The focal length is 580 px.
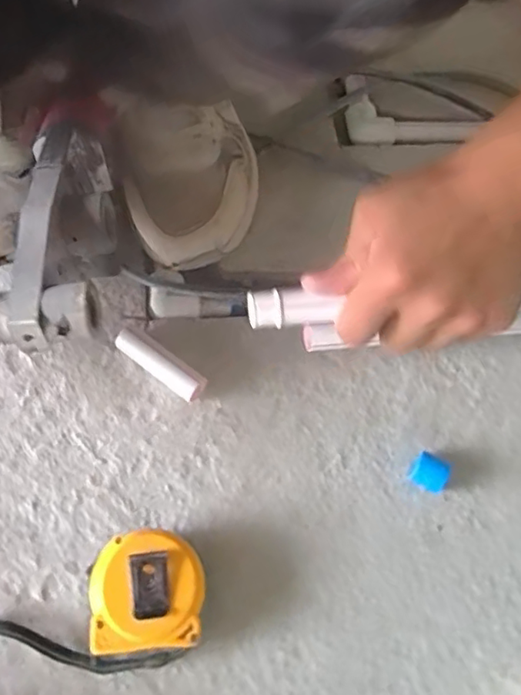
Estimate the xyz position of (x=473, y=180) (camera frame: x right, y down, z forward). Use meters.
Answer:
(0.110, -0.087, 0.304)

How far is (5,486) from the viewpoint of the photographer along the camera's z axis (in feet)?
1.261

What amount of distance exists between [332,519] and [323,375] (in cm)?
10.3

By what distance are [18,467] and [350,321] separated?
0.789 ft

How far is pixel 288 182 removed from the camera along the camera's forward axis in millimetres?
515

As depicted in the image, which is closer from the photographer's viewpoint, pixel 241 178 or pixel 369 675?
pixel 369 675

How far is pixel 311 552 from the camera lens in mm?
385

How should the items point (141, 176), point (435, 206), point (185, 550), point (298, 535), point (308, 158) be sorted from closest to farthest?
point (435, 206) → point (185, 550) → point (298, 535) → point (141, 176) → point (308, 158)

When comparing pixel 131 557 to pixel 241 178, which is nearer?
pixel 131 557

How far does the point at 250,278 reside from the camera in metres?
0.477

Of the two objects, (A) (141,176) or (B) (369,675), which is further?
(A) (141,176)

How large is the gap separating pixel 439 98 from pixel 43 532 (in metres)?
0.518

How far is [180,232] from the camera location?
0.441m

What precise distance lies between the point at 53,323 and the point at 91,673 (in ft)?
0.668

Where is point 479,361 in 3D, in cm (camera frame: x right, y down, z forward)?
(16.6, 1.0, 45.7)

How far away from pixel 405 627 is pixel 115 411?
23.3cm

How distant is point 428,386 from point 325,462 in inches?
3.93

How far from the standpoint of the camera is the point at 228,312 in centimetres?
46.2

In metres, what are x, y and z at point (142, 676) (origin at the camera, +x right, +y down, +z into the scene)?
(-0.068, 0.190, 0.347)

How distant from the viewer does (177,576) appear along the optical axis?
0.337 m

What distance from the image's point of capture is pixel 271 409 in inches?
16.75

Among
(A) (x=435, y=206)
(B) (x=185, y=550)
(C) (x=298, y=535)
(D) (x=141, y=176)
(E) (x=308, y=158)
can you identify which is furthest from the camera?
(E) (x=308, y=158)

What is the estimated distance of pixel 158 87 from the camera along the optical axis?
36.3 centimetres
